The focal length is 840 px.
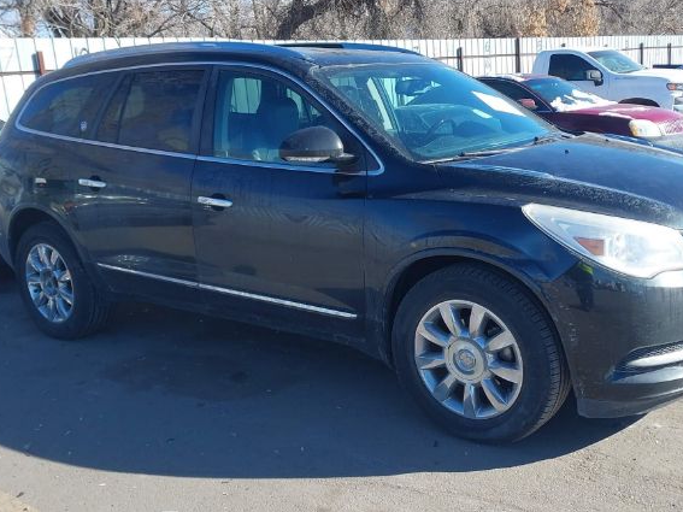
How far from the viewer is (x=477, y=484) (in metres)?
3.69

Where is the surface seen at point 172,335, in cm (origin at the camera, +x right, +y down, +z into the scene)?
(-120, 57, 603)

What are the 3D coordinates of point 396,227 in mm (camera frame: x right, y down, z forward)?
(270, -140, 4067)

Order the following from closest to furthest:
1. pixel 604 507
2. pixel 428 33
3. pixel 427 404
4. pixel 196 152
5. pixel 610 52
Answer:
pixel 604 507
pixel 427 404
pixel 196 152
pixel 610 52
pixel 428 33

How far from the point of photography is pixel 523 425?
12.6 ft

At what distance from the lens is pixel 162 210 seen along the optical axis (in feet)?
16.8

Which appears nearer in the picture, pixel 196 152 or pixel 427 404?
pixel 427 404

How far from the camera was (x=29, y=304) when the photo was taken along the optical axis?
20.5 feet

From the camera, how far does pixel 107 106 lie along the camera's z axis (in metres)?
5.59

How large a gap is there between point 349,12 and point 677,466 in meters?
23.2

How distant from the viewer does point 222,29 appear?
21493mm

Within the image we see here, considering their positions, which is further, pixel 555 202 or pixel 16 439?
pixel 16 439

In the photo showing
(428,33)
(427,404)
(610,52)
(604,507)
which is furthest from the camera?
(428,33)

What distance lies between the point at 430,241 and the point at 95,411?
2.19 m

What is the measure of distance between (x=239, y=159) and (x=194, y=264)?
72 centimetres

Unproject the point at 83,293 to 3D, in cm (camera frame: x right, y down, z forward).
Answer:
(-177, 26, 585)

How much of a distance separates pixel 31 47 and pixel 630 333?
1255cm

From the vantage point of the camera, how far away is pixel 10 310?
7008 mm

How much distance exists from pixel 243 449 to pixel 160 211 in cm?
167

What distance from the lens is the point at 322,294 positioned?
14.7ft

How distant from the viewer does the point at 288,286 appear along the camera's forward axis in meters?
4.60

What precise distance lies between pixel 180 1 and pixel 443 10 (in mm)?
10155
